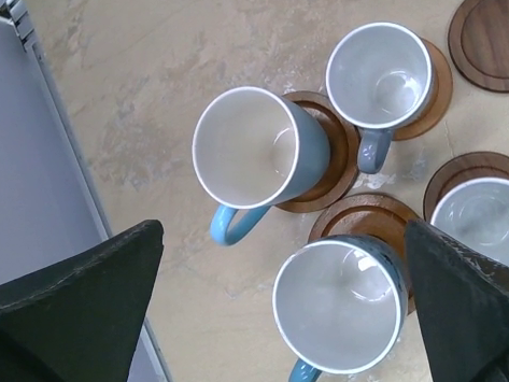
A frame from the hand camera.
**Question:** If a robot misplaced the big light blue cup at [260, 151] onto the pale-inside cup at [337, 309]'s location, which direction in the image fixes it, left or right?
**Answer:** Left.

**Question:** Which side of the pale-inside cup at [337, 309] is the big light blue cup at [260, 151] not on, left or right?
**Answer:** Right.

